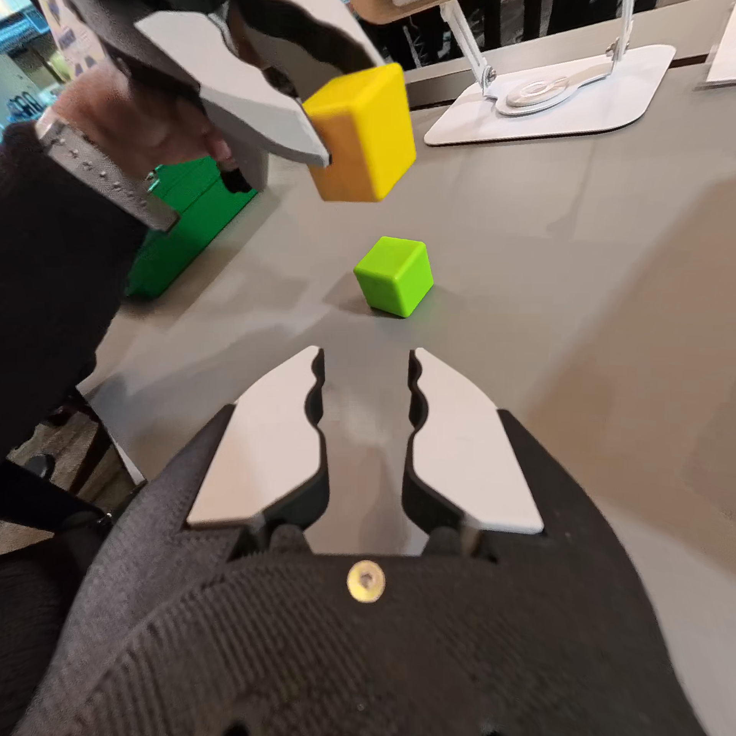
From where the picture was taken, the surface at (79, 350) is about 257 mm away.
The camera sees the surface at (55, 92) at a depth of 4265 mm.
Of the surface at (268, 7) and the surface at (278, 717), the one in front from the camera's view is the surface at (278, 717).
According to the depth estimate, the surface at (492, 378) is 192 mm from the camera.
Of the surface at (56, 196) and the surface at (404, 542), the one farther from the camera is the surface at (56, 196).
